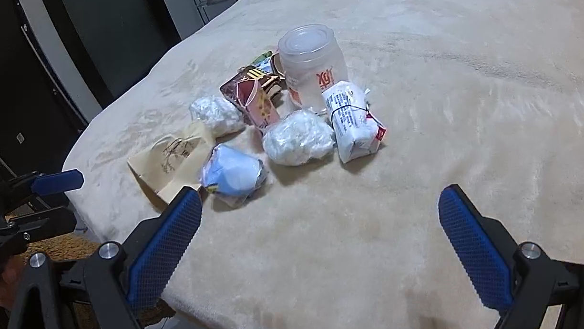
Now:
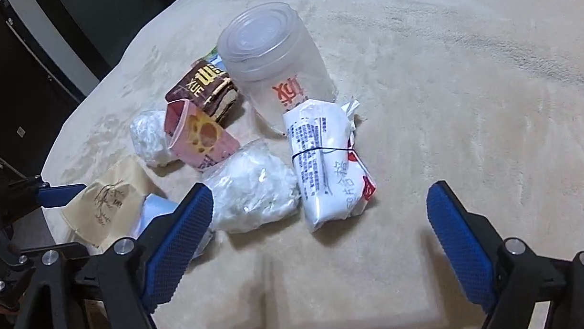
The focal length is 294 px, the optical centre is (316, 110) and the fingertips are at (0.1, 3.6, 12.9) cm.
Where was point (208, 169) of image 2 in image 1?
[265, 128]
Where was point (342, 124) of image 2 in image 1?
[362, 96]
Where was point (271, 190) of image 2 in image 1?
[318, 133]
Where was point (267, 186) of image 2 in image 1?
[316, 130]
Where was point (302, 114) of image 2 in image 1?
[337, 88]
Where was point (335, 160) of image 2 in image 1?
[360, 115]
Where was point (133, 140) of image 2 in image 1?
[192, 117]
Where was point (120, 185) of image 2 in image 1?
[192, 139]
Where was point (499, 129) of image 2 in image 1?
[462, 103]
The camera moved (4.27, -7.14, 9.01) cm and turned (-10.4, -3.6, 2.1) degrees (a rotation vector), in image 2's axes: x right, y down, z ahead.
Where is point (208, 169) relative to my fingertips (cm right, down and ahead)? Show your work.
Same point in image 1: (265, 128)
Lens distortion: small
Without the rotation = (265, 128) rotated by (10.4, 3.6, -2.1) degrees = (283, 76)
Parallax in y = 76 - 169 = -93 px
Pixels from centre = 76 - 110 = -34 px
Depth = (focal length * move down - pixels from centre * move ahead) / parallax = (294 * (-7.14) - (-34) * 9.01) / (-93) = (-2099.16 - (-306.34)) / (-93) = -1792.82 / (-93) = 19.3 cm
Right of the camera ~ -7.6 cm
Down from the camera ~ 4.2 cm
From the fingertips = (right, down, depth) - fingertips = (-7.6, 4.2, 19.3) - (0.1, 3.6, 12.9) = (-7.7, 0.6, 6.4) cm
Between the fingers? no
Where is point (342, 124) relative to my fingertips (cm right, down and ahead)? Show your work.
Same point in image 1: (362, 96)
Lens distortion: small
Without the rotation = (362, 96) rotated by (10.4, 3.6, -2.1) degrees = (381, 39)
Parallax in y = 39 - 124 = -85 px
Pixels from centre = 39 - 110 = -71 px
Depth = (focal length * move down - pixels from centre * move ahead) / parallax = (294 * (-7.14) - (-71) * 9.01) / (-85) = (-2099.16 - (-639.71)) / (-85) = -1459.45 / (-85) = 17.2 cm
Right of the camera = (x - centre x) * depth / focal length = (342 - 316) * 17.2 / 294 = 1.5 cm
Down from the camera = (y - centre y) * depth / focal length = (124 - 110) * 17.2 / 294 = 0.8 cm
From the fingertips = (right, down, depth) - fingertips = (1.5, 0.8, 17.2) - (0.1, 3.6, 12.9) = (1.4, -2.8, 4.3) cm
Between the fingers? no
